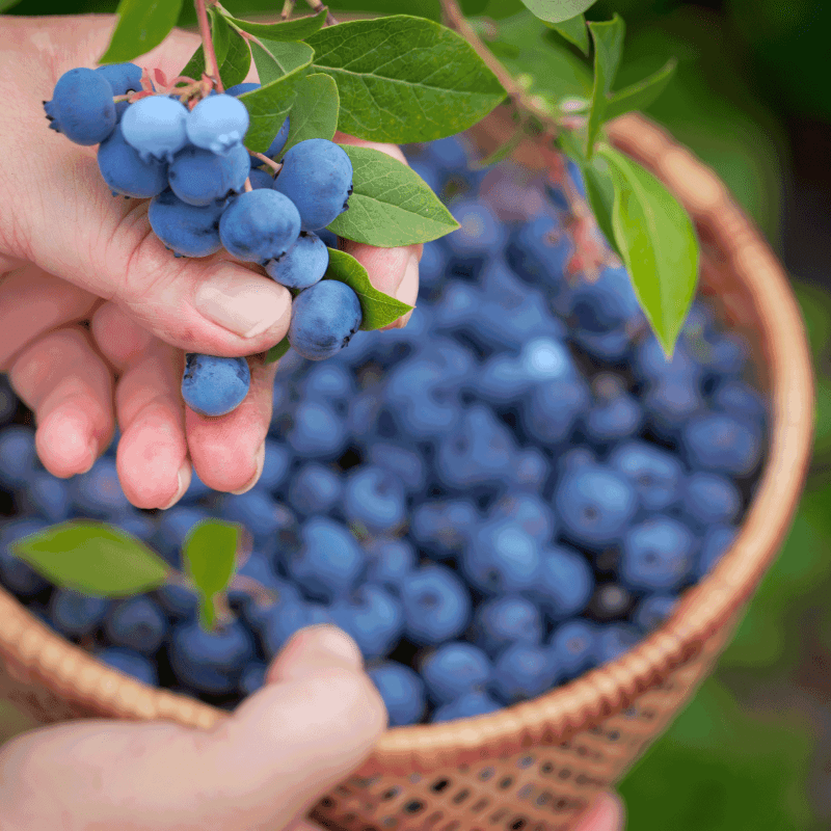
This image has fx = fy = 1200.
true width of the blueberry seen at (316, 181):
1.4cm
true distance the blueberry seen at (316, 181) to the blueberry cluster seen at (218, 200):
1.5cm
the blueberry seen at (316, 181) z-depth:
18.7cm
